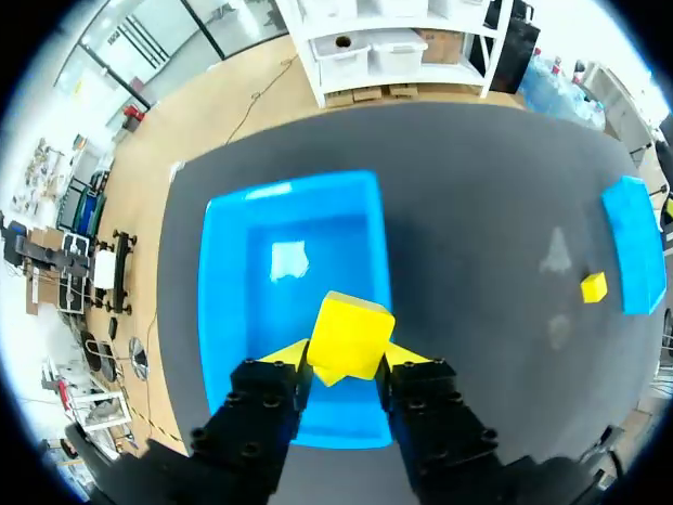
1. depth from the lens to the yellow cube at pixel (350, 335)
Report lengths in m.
0.095
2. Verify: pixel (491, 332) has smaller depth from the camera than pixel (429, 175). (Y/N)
Y
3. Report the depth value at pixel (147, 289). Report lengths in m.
1.216
